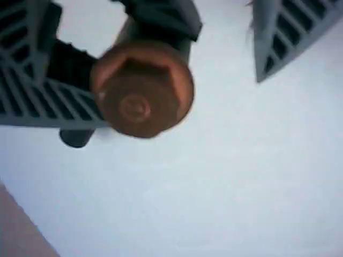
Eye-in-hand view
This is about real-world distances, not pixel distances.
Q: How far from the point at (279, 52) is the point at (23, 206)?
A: Roughly 19.4 cm in a straight line.
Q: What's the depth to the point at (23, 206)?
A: About 18.1 cm from the camera.
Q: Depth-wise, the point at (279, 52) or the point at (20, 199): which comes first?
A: The point at (279, 52).
